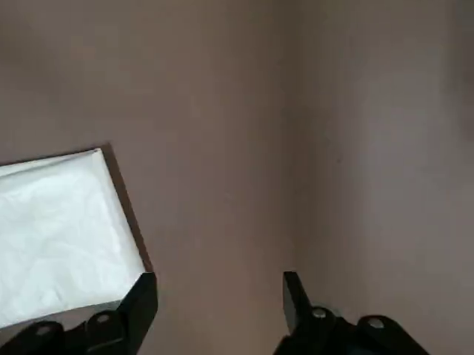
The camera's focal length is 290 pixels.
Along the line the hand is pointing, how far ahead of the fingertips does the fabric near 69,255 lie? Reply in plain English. The approach depth from the fingertips to the fabric near 69,255 is about 0.298 m.
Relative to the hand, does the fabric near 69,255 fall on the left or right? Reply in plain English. With respect to the fingers, the fabric near 69,255 is located on the left.
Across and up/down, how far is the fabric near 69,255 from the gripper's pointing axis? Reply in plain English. Aligning the claw with the fabric near 69,255 in the tool frame takes 0.267 m to the left and 0.106 m down.
